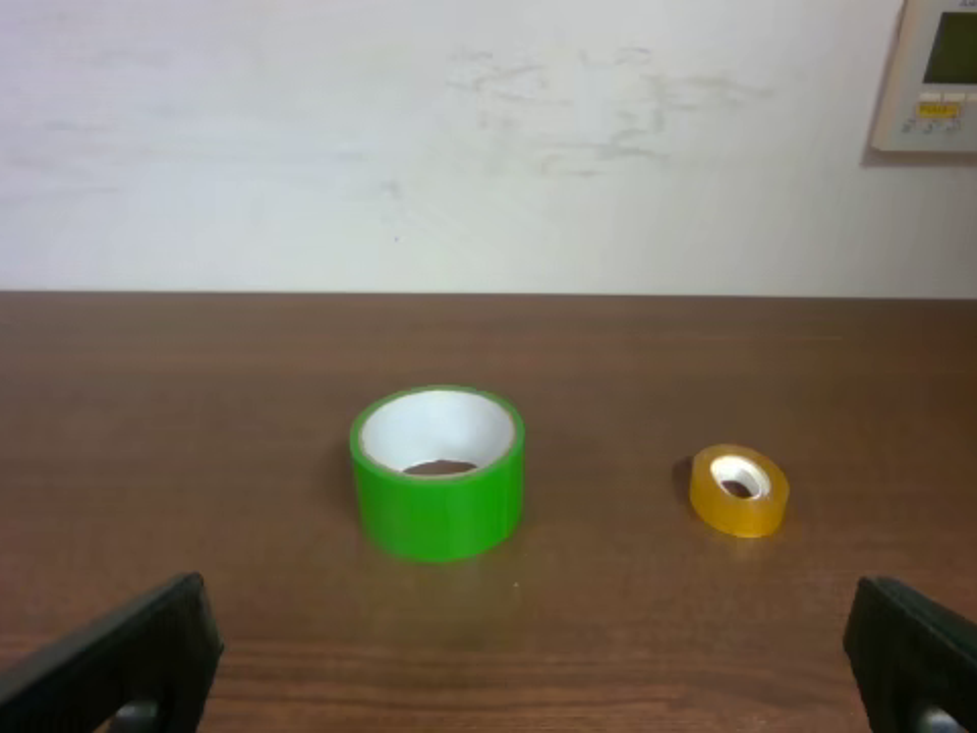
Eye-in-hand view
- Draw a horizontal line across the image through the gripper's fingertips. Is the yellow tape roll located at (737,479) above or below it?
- above
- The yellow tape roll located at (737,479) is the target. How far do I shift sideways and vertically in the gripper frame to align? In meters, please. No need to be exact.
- right 0.12 meters, down 0.15 meters
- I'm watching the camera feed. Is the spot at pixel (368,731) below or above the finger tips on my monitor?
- below
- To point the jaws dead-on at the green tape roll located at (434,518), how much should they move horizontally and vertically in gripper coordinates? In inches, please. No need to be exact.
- left 2 inches, down 5 inches
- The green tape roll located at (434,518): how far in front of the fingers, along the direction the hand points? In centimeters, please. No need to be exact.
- 19 centimeters
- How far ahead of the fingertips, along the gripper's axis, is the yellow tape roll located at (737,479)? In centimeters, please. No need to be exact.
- 25 centimeters
